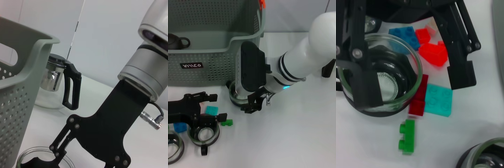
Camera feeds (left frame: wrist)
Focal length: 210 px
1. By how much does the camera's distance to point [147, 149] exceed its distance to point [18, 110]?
25.2 cm
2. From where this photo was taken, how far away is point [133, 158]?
43.2 cm
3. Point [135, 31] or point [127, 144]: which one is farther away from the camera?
point [135, 31]
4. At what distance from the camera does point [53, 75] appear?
49.3 cm
